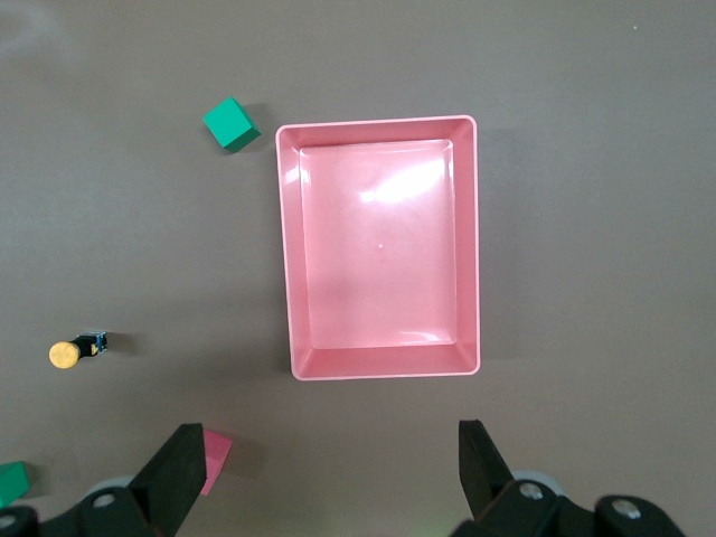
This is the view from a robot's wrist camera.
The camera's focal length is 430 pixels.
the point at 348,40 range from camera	24 inches
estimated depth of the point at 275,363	26 inches
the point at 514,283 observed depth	25 inches
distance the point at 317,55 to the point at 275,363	18 inches
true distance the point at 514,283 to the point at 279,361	15 inches
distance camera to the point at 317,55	24 inches
